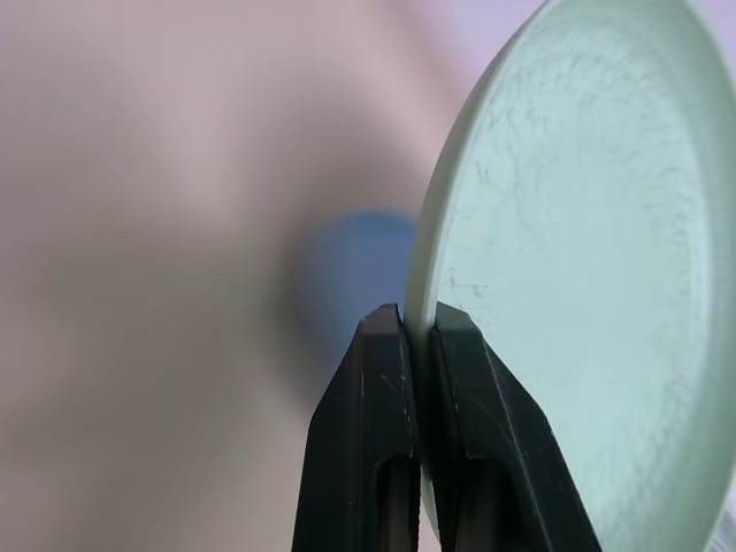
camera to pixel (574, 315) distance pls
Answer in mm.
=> 148 mm from the camera.
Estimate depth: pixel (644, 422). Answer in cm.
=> Looks like 17.7 cm.
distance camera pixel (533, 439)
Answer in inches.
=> 2.5 in or so.
